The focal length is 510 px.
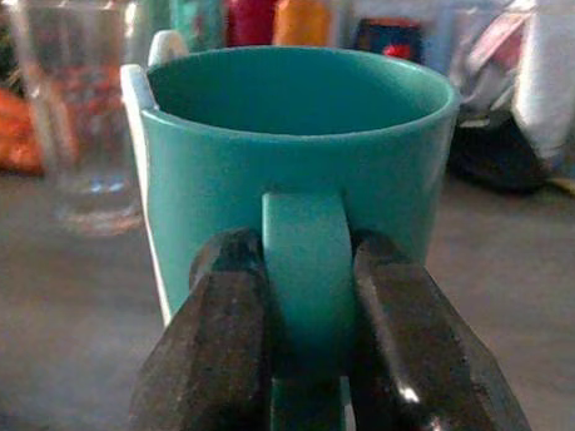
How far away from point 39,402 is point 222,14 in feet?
1.018

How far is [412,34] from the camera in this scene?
52.4 cm

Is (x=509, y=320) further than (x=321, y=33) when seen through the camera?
No

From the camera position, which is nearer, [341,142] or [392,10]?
[341,142]

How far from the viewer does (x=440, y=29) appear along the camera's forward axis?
1.751 ft

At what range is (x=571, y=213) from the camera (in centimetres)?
41.9

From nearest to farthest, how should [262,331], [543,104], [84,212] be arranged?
[262,331], [84,212], [543,104]

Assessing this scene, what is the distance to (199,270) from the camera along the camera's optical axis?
8.2cm

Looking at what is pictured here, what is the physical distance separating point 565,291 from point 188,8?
1.047 feet

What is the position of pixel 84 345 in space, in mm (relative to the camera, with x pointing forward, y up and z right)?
(244, -62, -98)

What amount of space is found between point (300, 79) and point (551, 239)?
287 mm

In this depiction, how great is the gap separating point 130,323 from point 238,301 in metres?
0.212

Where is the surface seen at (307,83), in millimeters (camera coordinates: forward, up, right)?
(170, 44, 7)

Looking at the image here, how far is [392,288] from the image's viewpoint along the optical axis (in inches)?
2.80

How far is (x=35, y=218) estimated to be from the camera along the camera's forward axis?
1.224 ft

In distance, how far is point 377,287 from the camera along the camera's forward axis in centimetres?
7.1

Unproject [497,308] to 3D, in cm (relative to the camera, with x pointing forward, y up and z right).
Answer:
(29.0, -5.3, 12.0)

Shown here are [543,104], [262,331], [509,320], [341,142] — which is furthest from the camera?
[543,104]

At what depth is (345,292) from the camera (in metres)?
0.077

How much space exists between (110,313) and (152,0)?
9.08 inches

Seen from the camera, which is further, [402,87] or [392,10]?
[392,10]

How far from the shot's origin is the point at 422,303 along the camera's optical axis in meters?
0.068

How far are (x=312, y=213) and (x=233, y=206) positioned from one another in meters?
0.019
